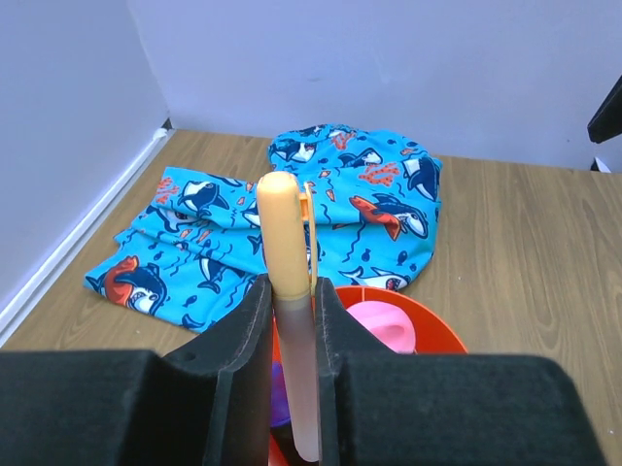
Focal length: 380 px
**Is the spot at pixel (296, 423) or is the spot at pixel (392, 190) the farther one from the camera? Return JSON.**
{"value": "spot at pixel (392, 190)"}

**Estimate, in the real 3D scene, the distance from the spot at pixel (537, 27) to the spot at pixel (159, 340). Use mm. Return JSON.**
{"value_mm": 547}

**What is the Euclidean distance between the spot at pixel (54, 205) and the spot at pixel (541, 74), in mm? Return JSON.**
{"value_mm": 626}

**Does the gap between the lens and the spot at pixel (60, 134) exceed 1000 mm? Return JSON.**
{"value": false}

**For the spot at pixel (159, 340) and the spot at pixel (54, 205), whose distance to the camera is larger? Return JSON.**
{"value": "spot at pixel (54, 205)"}

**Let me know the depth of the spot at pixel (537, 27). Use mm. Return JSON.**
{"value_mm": 445}

